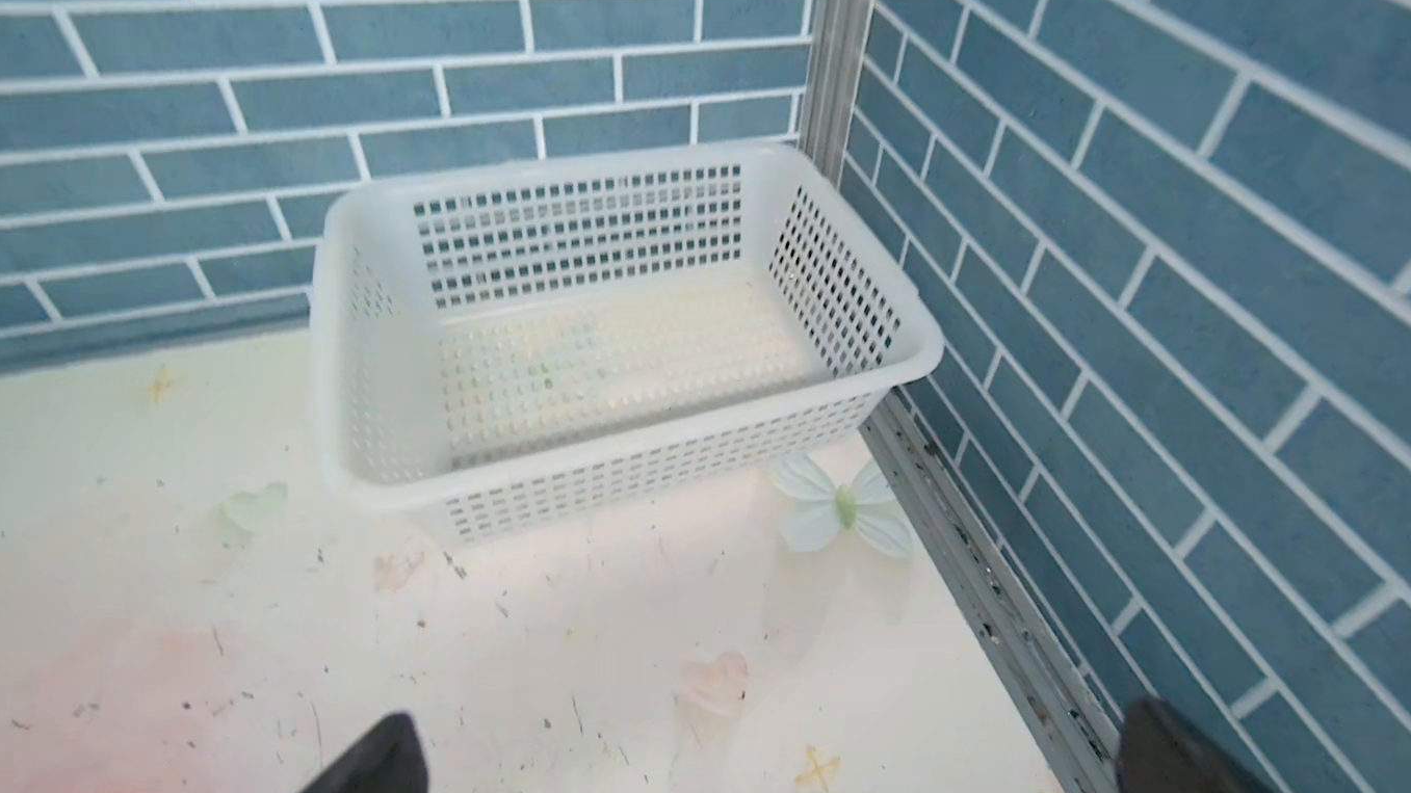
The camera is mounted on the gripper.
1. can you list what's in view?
there's an empty white plastic basket, a pale printed surface with dark specks on it, blue brick-pattern walls, grey metal strips, and two dark gripper tips at the bottom edge.
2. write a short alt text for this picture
an empty white plastic basket sits in a corner between blue brick-pattern walls on a pale surface printed with hearts and a butterfly.
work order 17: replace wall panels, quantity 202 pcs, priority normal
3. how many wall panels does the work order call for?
it calls for 202 pcs.
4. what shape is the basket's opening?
it's a rectangle with rounded corners.
5. How broad is the white perforated basket at (611, 485)? A rough figure will do. Write numbers in words.
thirty-five centimetres
